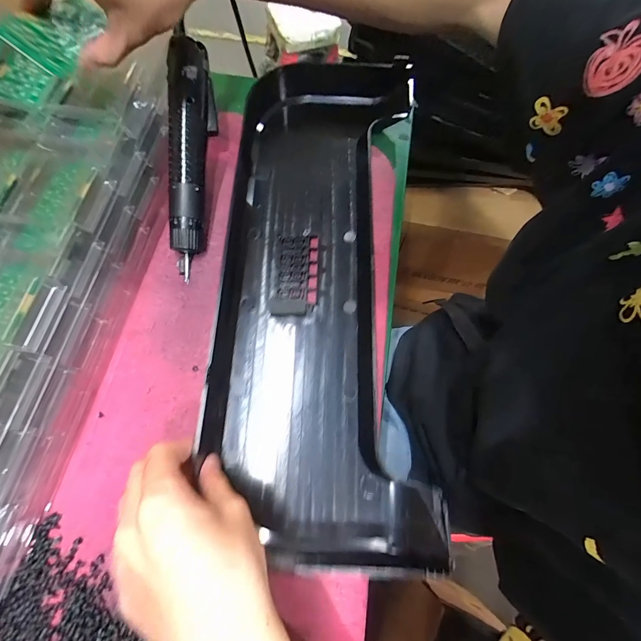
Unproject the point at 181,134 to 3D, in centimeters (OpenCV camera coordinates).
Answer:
(-13.0, -17.5, 30.8)

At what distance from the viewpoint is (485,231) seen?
2.141 feet

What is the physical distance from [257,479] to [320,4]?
387 millimetres

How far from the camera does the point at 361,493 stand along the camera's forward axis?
270 millimetres

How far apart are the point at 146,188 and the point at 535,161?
37.5 cm

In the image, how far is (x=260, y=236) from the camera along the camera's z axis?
0.348 meters

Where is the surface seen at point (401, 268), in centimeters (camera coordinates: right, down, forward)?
(20.5, -13.2, 83.0)

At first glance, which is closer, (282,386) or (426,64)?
(282,386)

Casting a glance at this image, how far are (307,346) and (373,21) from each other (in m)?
0.290

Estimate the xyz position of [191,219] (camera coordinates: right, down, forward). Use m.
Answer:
(-0.126, -0.099, 0.321)

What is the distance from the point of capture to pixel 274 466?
27.5 cm

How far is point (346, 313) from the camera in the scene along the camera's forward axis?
1.042 ft

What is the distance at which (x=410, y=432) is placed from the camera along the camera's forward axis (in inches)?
17.23

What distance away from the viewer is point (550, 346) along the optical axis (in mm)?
328

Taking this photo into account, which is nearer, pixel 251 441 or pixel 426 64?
pixel 251 441

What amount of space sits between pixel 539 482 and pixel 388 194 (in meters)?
0.331

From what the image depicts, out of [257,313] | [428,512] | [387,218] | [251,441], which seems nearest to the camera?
[428,512]

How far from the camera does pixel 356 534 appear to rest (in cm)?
25.7

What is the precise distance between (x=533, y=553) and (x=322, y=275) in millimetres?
314

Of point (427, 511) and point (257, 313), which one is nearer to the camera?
point (427, 511)

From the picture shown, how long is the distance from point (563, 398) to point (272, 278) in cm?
31.2

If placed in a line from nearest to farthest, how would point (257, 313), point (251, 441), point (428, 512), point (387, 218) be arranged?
point (428, 512) → point (251, 441) → point (257, 313) → point (387, 218)

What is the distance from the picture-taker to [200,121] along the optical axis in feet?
1.047
